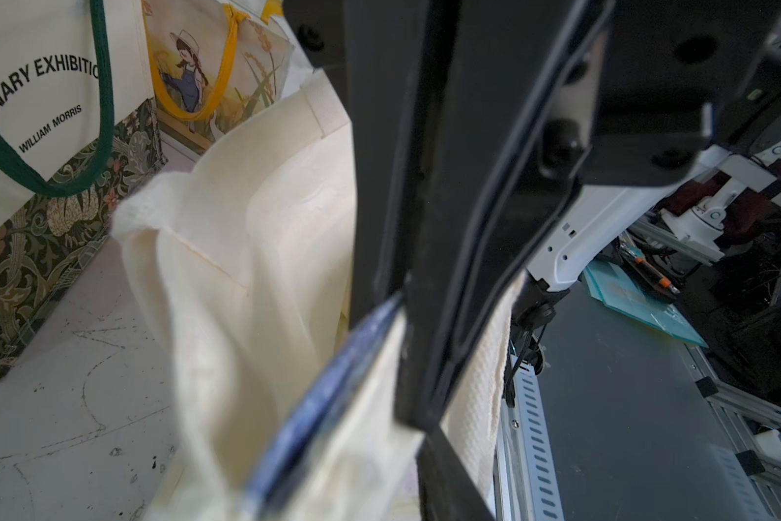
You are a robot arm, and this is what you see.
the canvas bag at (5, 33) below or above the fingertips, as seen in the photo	above
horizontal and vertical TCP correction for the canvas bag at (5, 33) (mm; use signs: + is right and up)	(-264, 110)
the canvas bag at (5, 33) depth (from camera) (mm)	243
